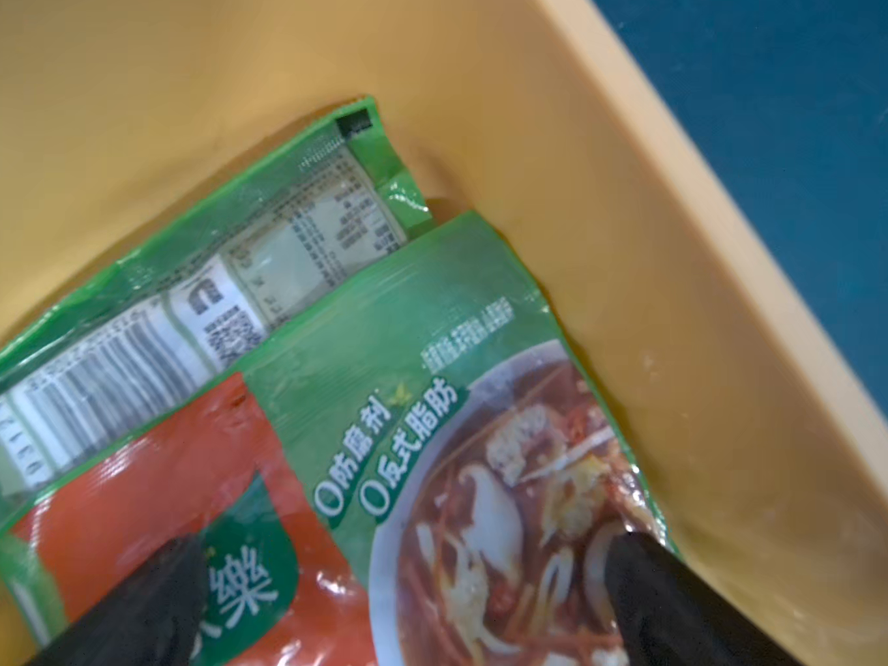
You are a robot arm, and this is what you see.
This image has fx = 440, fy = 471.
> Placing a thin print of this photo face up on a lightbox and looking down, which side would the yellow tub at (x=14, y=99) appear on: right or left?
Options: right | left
left
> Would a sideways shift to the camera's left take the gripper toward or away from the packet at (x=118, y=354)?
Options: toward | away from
toward
